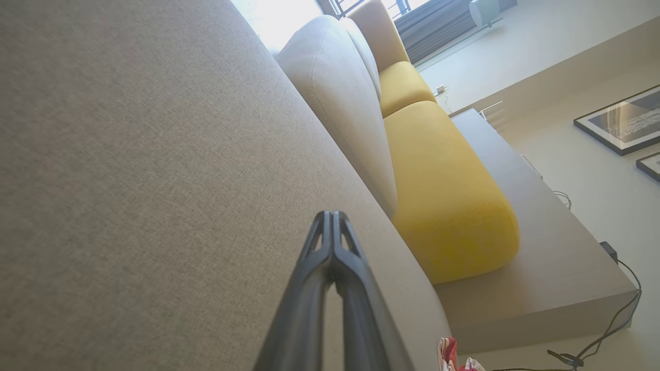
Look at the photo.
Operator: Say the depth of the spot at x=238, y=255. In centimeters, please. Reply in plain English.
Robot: About 17.5 cm.
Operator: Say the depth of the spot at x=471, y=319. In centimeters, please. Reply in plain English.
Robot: About 81.0 cm.
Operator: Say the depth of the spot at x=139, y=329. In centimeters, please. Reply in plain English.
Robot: About 11.6 cm.
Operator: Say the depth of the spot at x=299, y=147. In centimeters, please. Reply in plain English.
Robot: About 30.8 cm.
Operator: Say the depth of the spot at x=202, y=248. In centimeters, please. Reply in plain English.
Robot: About 15.5 cm.
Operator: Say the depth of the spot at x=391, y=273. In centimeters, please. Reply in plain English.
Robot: About 39.8 cm.
